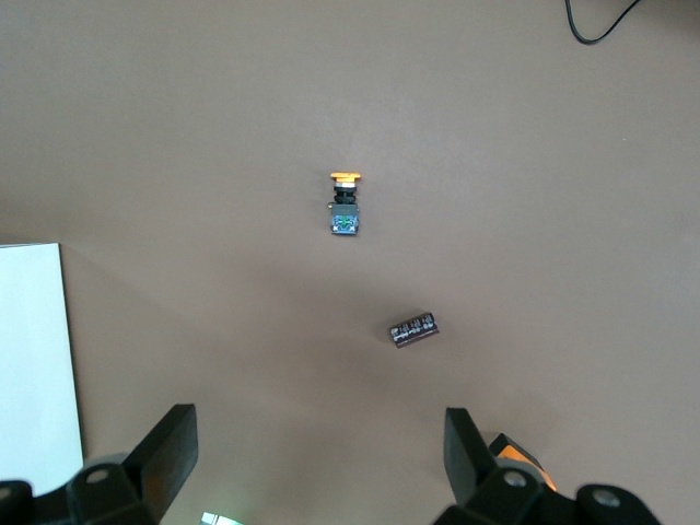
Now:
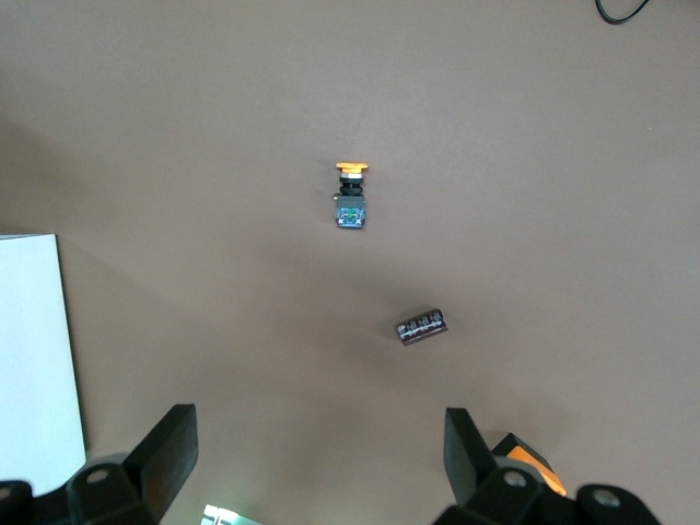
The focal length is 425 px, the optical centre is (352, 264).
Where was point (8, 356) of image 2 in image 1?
[11, 360]
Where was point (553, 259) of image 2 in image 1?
[538, 263]
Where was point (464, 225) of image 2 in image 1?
[453, 232]
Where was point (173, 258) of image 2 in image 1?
[173, 266]
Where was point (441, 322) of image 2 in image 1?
[432, 324]
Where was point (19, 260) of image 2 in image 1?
[23, 268]
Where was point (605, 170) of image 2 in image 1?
[584, 178]
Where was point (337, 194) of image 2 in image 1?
[331, 202]
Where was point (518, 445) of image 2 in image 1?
[510, 445]
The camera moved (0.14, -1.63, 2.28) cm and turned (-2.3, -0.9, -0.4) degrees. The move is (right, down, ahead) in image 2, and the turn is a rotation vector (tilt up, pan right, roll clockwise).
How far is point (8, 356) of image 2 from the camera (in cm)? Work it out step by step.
Same point in image 1: (11, 360)
Lens distortion: small
With the camera's turn undone = (11, 360) rotated by (2.3, 0.9, 0.4) degrees = (24, 339)
Disparity in y = 339 - 356 = -17 px
Pixels from centre = 339 - 264 = 75 px
Depth = (focal length · move down - pixels from centre · move ahead) / disparity = (425 · (-1.63) - 75 · 2.28) / (-17) = (-692.75 - 171) / (-17) = -863.75 / (-17) = 50.8 cm
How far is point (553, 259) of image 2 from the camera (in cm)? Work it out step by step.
Same point in image 1: (538, 263)
Lens distortion: small
With the camera's turn undone = (538, 263) rotated by (2.3, 0.9, 0.4) degrees = (546, 247)
Disparity in y = 247 - 259 = -12 px
Pixels from centre = 247 - 264 = -17 px
Depth = (focal length · move down - pixels from centre · move ahead) / disparity = (425 · (-1.63) - (-17) · 2.28) / (-12) = (-692.75 - (-38.76)) / (-12) = -653.99 / (-12) = 54.5 cm
